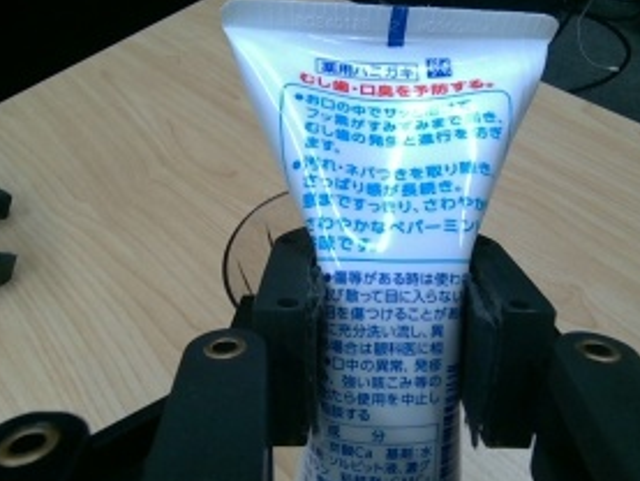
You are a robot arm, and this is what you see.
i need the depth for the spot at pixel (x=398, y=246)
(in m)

About 0.088 m

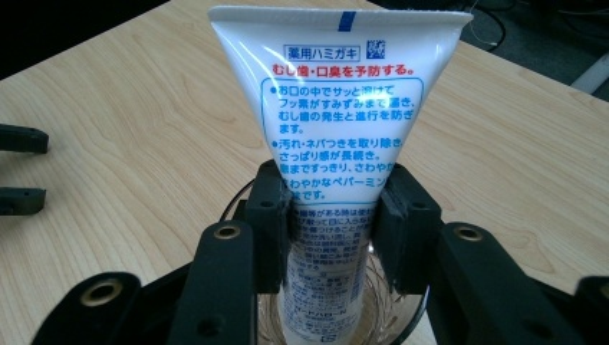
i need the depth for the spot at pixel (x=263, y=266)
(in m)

About 0.079 m

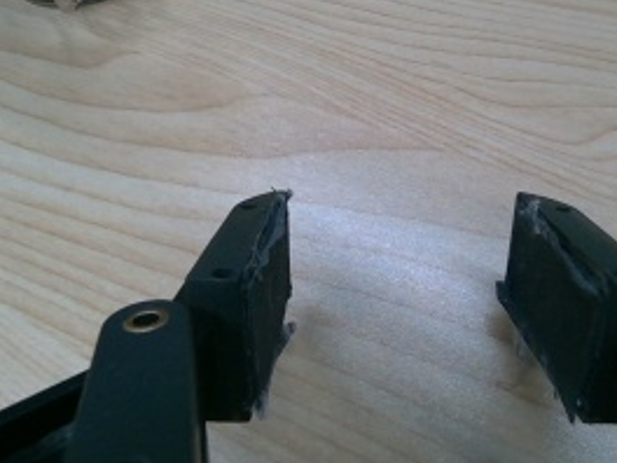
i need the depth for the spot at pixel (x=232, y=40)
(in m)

About 0.169 m

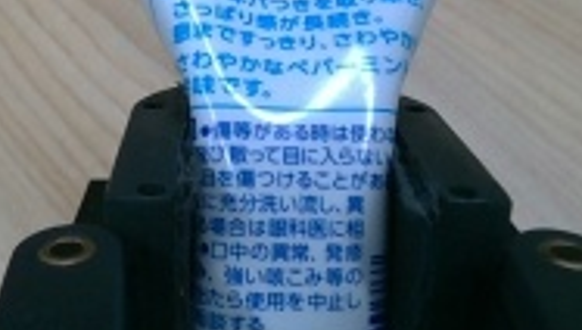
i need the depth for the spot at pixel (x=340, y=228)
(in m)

About 0.089 m

